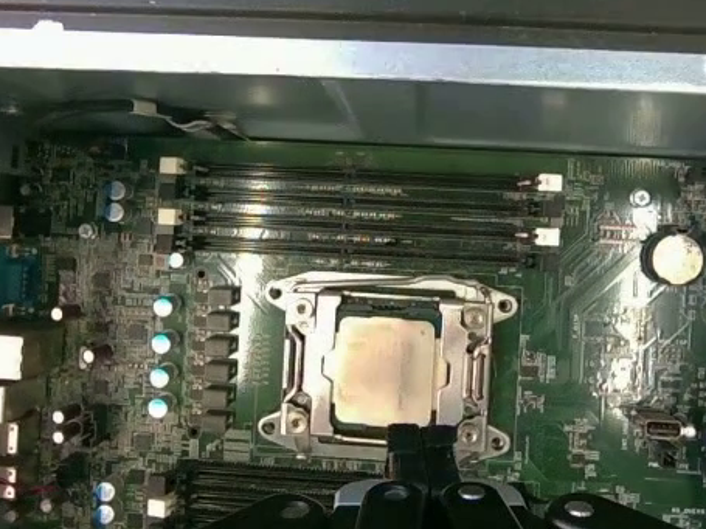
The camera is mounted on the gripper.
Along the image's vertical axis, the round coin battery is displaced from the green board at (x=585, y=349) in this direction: up.
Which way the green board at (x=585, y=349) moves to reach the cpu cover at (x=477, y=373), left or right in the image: left.
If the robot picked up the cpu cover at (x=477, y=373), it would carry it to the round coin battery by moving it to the right in the frame.
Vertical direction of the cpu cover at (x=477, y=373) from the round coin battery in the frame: down
